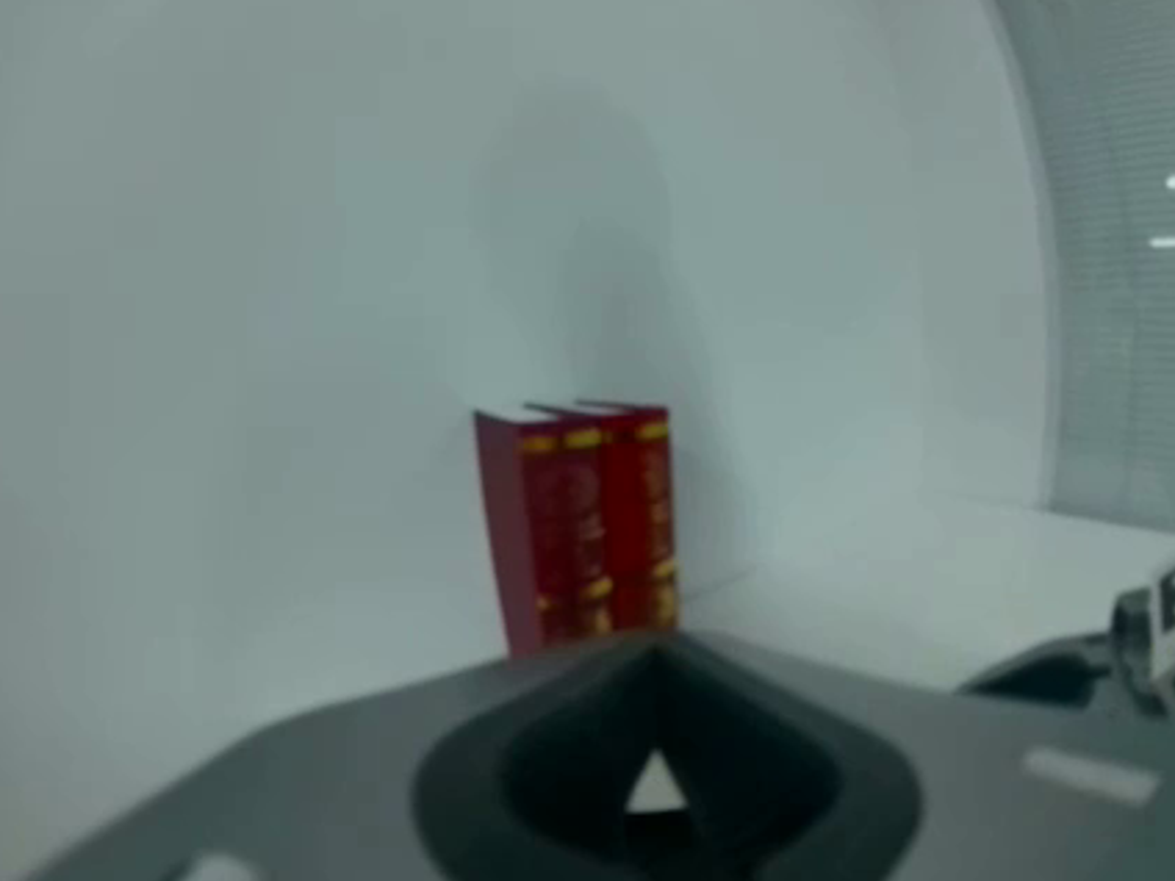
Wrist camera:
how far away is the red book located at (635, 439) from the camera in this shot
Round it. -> about 10 inches
